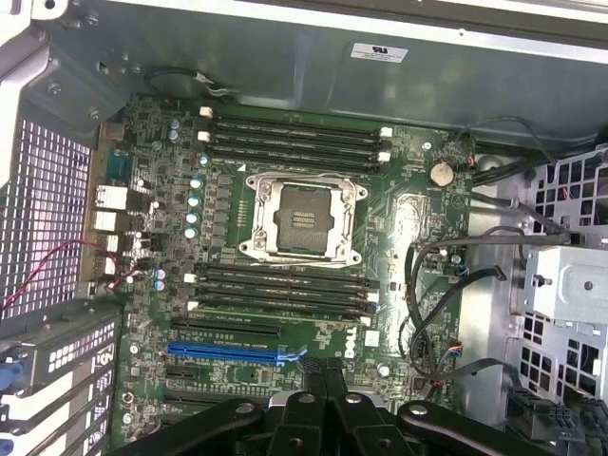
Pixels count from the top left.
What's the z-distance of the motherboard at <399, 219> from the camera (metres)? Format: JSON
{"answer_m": 0.323}
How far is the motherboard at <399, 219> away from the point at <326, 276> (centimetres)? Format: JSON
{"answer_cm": 8.0}
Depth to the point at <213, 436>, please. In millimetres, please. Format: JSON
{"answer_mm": 87}
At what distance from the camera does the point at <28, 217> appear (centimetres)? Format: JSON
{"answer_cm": 21.6}
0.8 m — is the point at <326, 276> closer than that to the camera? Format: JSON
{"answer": true}
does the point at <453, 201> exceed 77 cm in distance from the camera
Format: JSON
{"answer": false}
